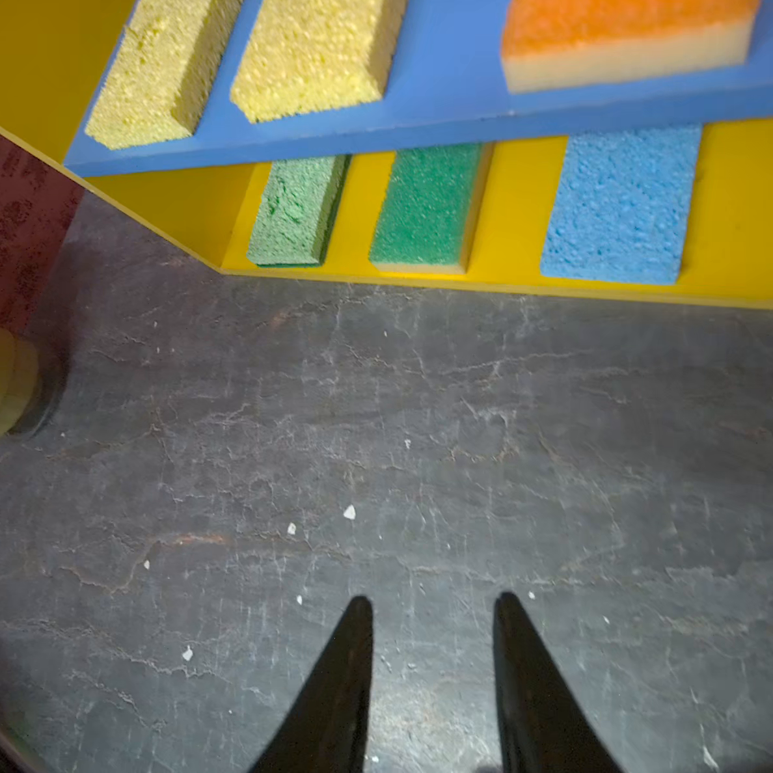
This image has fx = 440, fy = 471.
In Hebrew reading order, which of the yellow sponge seen at (318, 55) or the orange sponge seen at (578, 39) would be read first? Return JSON. Answer: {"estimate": "the orange sponge"}
Working left-to-right across the frame, which of the yellow sponge seen at (318, 55) and the blue sponge seen at (626, 180) gets handled last, the blue sponge seen at (626, 180) or the yellow sponge seen at (318, 55)? Return JSON. Answer: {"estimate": "the blue sponge"}
If a grasp were aimed at the exact centre of this view, on which side of the gripper would the blue sponge seen at (626, 180) be, right or left? Return JSON. Answer: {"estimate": "right"}
From which side should air be blown at the orange sponge seen at (578, 39) to move it toward the photo's middle, left or right? Return JSON. Answer: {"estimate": "right"}
If you read the image row by row starting at the bottom edge, which of the blue sponge seen at (626, 180) or the yellow sponge seen at (318, 55) comes up first? Return JSON. Answer: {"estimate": "the blue sponge"}
